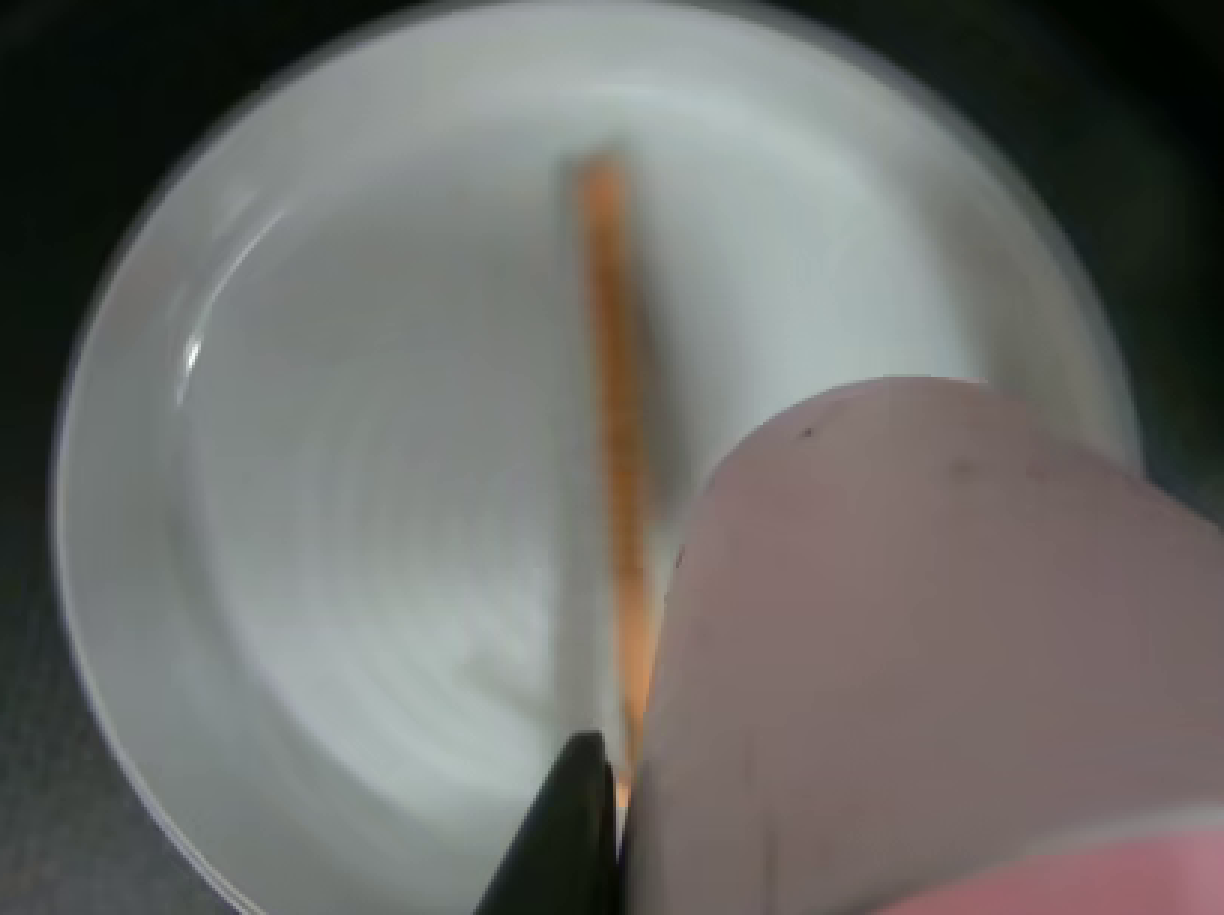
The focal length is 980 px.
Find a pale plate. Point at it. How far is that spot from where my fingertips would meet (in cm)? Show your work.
Where the fingertips would meet: at (635, 783), depth ≈ 9.5 cm
Pale plate: at (327, 521), depth ≈ 18.8 cm
Ahead = object depth − fingertip depth = 18.8 − 9.5 = 9.3 cm
Right of the fingertips ≈ -6.1 cm
Down from the fingertips ≈ -1.8 cm
Distance = √(ahead² + right² + down²) = √(9.3² + (-6.1)² + (-1.8)²) = 11.3 cm
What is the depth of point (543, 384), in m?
0.18
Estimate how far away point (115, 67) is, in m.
0.18
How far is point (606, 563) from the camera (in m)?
0.19
